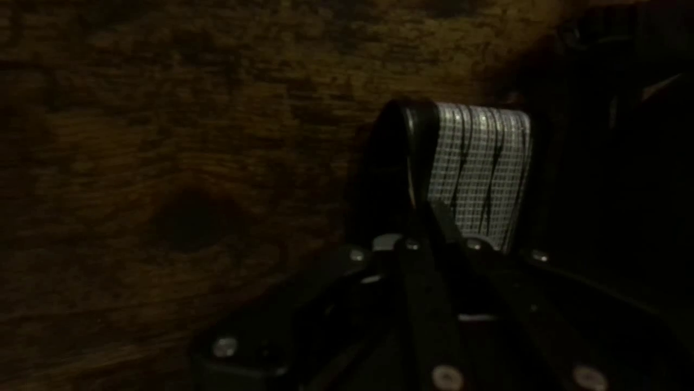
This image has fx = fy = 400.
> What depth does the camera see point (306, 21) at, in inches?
6.0 inches or so.
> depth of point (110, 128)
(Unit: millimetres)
About 136 millimetres from the camera.
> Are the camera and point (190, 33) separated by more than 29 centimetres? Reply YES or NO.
NO
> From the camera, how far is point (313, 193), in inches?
About 6.7 inches from the camera.
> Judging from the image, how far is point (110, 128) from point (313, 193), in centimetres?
Somewhere around 7.8 centimetres.
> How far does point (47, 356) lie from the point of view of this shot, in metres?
Looks like 0.147 metres.
